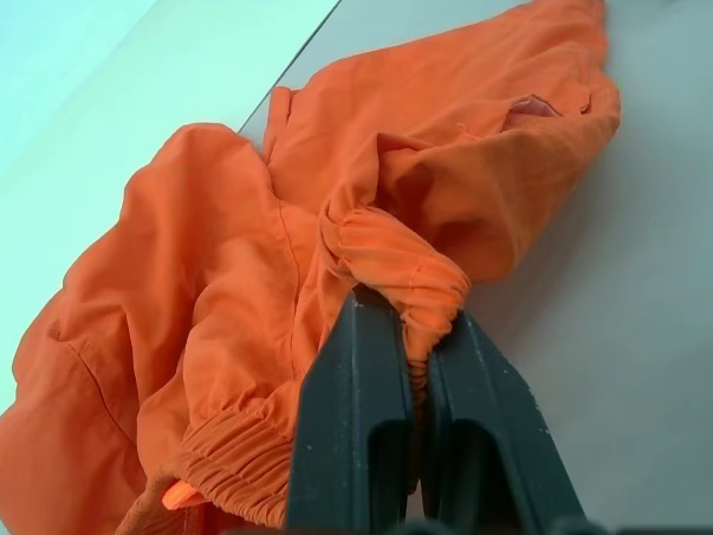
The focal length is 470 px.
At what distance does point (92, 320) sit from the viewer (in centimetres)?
21.2

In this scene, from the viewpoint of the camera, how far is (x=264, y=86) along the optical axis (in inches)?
14.92

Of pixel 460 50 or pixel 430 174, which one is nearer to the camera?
pixel 430 174

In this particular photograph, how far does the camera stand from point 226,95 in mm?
397

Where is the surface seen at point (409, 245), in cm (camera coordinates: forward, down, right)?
(7.9, -0.4, 0.9)

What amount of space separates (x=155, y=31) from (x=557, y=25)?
480 mm

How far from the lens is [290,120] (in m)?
0.301

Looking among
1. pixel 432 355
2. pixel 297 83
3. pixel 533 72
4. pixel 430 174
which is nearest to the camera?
pixel 432 355

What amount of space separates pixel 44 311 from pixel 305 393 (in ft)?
0.728

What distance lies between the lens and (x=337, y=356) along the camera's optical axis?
0.067 meters

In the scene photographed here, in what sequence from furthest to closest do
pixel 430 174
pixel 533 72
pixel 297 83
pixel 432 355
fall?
pixel 297 83 > pixel 533 72 > pixel 430 174 > pixel 432 355

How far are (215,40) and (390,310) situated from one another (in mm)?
468

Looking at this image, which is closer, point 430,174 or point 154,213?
point 430,174

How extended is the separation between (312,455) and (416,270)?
3.2 centimetres

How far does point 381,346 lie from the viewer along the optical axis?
0.067 metres

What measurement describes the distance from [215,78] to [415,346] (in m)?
0.417

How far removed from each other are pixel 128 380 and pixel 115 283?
4.9cm

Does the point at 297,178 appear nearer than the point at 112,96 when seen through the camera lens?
Yes

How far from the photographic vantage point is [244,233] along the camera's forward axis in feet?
0.802

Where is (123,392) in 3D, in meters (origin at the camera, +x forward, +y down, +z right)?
(0.205, 0.056, -0.104)

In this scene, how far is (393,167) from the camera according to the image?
0.103m

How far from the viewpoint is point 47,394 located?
0.191m

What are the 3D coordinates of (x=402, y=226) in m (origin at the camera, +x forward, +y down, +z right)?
(0.083, -0.007, 0.008)
